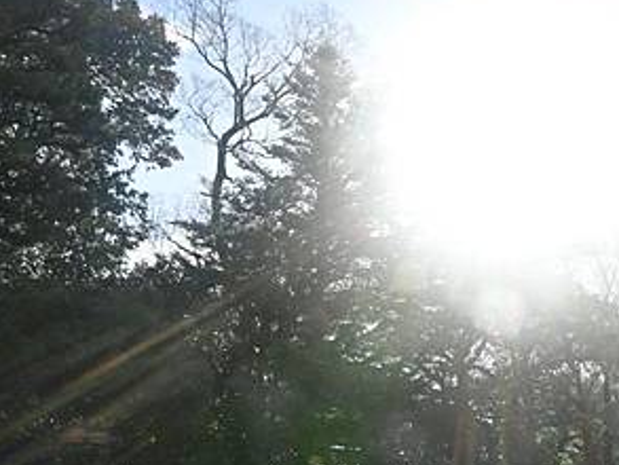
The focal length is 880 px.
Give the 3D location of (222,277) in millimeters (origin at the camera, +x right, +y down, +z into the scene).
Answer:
(-2070, 1119, 21799)

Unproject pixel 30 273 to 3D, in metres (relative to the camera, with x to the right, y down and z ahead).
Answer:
(-4.27, 0.66, 14.24)

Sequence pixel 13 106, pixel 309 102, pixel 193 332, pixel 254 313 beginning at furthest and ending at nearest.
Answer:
pixel 309 102 > pixel 254 313 > pixel 193 332 > pixel 13 106

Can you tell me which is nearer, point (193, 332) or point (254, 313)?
point (193, 332)

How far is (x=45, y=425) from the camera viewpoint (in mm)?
13230

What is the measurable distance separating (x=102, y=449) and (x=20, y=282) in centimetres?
305

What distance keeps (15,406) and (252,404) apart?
24.5 ft

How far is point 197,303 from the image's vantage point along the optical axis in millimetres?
20079

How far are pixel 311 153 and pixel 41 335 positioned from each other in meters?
13.8

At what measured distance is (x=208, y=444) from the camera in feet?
61.6

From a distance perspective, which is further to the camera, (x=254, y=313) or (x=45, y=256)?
(x=254, y=313)

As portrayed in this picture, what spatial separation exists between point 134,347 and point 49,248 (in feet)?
6.84

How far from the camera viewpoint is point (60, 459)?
44.4 ft

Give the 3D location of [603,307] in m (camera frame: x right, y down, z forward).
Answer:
(7.63, 1.94, 22.25)

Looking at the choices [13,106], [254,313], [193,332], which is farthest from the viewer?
[254,313]

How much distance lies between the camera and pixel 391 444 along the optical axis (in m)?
23.3

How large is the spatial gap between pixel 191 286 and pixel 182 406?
4204mm

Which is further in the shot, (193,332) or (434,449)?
(434,449)

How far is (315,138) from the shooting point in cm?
2553

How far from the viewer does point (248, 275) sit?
72.1ft

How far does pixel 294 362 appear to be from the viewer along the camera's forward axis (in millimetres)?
20425

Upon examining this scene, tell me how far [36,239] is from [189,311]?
5435 millimetres

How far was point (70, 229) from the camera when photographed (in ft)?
48.6
